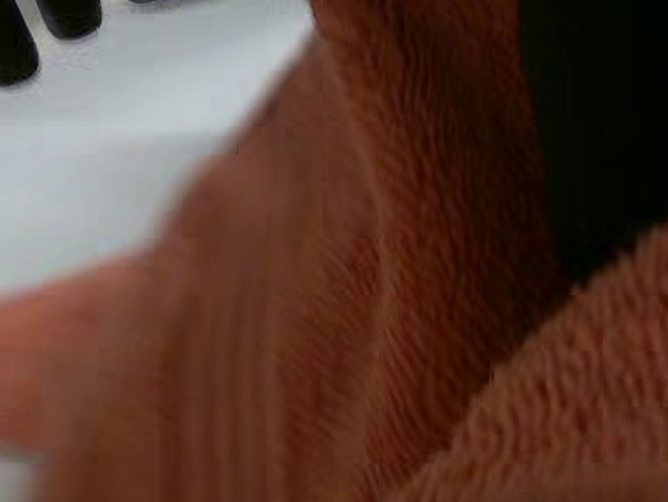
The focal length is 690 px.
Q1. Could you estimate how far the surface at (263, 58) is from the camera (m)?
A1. about 0.416 meters

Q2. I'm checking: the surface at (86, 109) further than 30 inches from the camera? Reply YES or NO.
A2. NO

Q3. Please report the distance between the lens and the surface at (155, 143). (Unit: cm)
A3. about 35.1 centimeters

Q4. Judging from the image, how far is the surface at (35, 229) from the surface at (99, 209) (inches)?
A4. about 1.2 inches

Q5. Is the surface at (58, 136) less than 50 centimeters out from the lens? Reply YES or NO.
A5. YES

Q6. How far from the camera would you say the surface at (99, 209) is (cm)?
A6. about 30.4 centimeters

